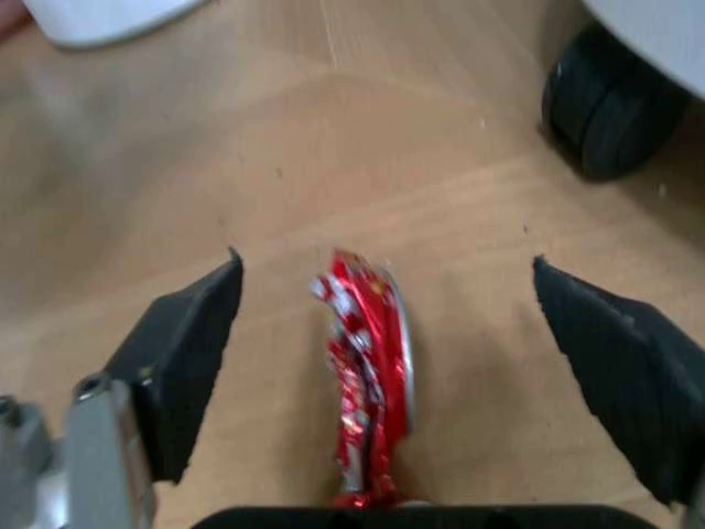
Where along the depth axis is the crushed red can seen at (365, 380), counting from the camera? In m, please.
It's roughly 0.138m from the lens.
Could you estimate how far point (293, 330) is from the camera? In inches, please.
Somewhere near 7.3in.
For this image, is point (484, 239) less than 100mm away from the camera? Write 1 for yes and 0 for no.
0
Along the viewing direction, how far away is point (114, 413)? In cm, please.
The camera is 6.6cm from point (114, 413).
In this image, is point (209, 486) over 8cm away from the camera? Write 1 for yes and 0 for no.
1
